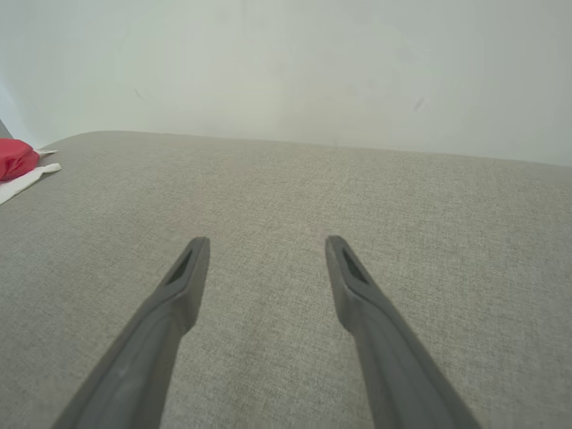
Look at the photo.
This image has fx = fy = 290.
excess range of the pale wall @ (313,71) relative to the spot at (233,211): 20.3 cm
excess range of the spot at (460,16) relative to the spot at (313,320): 17.8 cm
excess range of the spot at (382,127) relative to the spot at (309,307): 28.2 cm
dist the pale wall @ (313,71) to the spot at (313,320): 38.7 cm
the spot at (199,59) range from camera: 49.5 cm
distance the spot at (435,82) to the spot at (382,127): 8.8 cm
